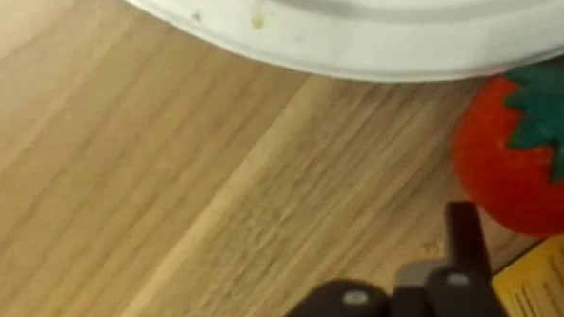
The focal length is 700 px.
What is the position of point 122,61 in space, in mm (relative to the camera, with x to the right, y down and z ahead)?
(-40, -25, 190)

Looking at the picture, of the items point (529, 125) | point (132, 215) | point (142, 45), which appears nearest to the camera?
point (529, 125)

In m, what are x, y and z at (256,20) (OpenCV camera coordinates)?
(-0.005, -0.032, 0.163)

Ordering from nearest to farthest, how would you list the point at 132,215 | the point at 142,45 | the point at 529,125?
the point at 529,125 < the point at 142,45 < the point at 132,215

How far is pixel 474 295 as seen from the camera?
11.7cm

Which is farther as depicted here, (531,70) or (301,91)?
(301,91)

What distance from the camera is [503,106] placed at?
0.155 m

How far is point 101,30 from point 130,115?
24 mm

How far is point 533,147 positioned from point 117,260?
0.129 m

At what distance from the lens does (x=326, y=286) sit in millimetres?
122

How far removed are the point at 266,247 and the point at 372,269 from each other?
0.033 metres

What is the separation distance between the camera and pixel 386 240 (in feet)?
0.690

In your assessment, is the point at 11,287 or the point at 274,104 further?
the point at 11,287

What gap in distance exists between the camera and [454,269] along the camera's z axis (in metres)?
0.124

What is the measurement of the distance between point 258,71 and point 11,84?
0.204 feet

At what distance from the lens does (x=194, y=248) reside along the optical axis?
0.215 metres

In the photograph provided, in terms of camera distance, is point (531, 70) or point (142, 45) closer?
point (531, 70)

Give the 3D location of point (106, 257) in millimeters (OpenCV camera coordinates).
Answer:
(-50, 29, 218)

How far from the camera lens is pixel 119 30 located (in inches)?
7.32

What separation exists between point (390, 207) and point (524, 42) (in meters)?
0.066

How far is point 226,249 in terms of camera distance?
21.5 centimetres

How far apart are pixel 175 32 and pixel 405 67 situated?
6.0 cm

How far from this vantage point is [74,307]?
0.227m
